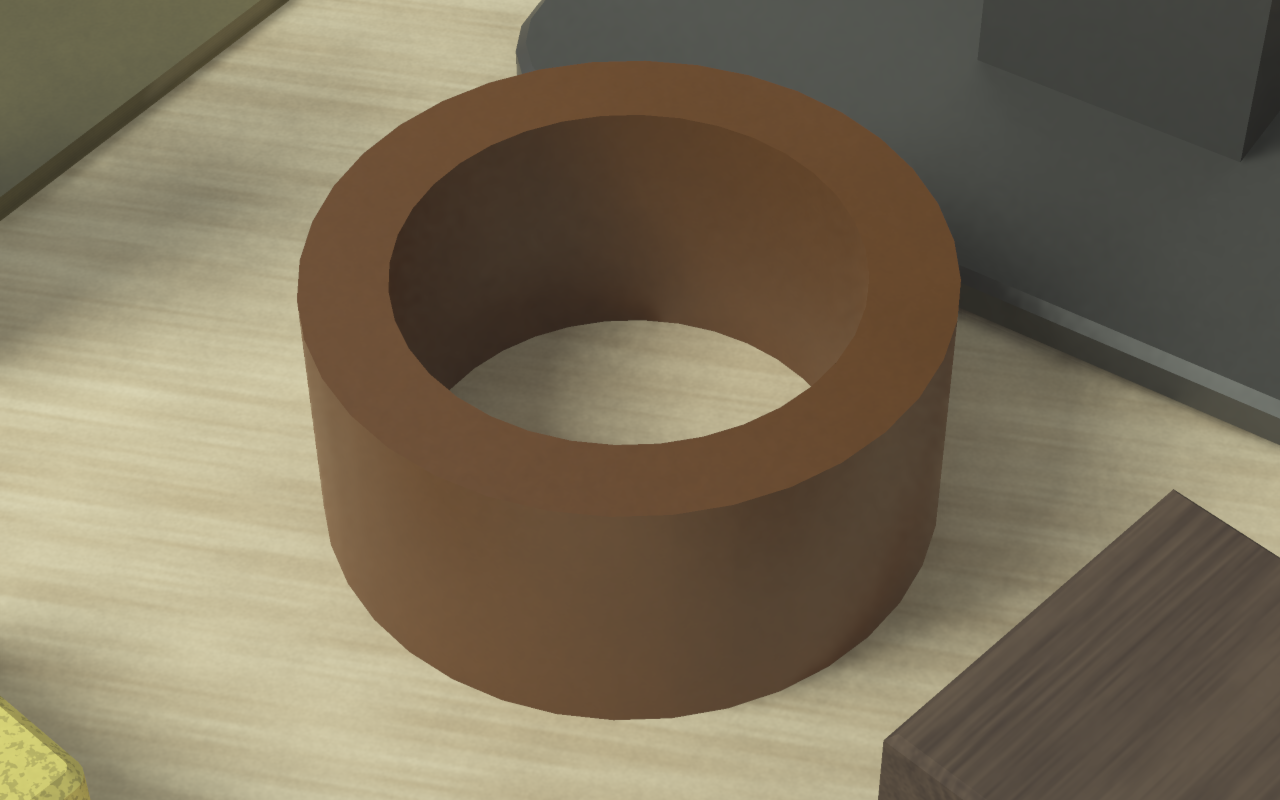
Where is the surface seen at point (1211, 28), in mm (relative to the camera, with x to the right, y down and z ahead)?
(102, -67, 500)

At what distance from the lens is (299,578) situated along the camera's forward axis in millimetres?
460

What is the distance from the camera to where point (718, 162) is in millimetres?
471

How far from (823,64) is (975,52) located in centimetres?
3.0

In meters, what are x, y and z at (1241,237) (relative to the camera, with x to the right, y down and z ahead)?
(0.108, -0.029, 0.501)

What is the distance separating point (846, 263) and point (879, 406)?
0.04m

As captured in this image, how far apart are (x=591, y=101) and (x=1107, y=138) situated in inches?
4.23

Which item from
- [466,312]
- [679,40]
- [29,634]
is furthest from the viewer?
[679,40]

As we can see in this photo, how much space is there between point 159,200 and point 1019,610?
0.18m

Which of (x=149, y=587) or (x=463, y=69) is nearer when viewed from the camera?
(x=149, y=587)

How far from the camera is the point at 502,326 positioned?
49.3 cm

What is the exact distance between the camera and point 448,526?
418mm

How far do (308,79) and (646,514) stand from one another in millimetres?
178

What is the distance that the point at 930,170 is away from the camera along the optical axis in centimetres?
51.4

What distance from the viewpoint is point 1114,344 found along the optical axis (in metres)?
0.48

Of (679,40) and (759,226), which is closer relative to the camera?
(759,226)

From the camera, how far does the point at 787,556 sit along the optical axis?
420 mm

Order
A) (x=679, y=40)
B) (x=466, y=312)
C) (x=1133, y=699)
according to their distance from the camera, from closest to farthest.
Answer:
1. (x=1133, y=699)
2. (x=466, y=312)
3. (x=679, y=40)

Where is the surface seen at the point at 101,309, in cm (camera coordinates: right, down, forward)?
(-9.7, -1.6, 50.5)

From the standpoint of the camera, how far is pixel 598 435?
48.2cm

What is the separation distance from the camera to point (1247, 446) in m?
0.48

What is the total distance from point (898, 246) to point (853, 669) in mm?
68

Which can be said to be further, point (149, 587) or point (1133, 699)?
point (149, 587)
